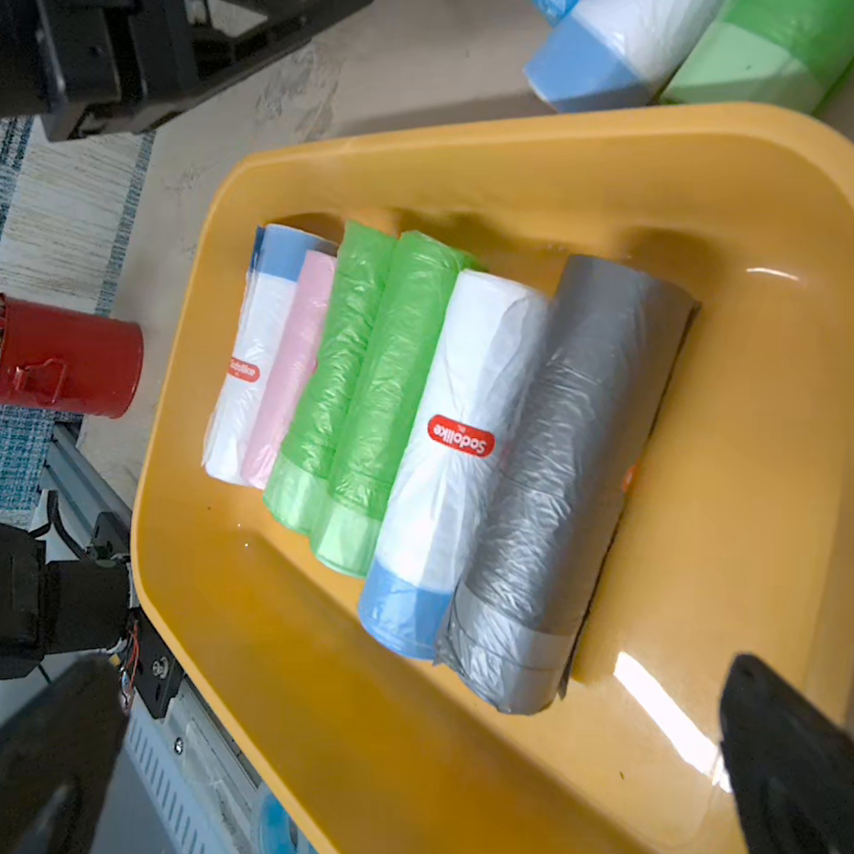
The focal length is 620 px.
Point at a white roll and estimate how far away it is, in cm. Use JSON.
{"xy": [279, 246], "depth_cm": 36.5}
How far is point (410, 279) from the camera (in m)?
0.283
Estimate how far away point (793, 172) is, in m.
0.161
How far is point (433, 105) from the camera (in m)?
0.365
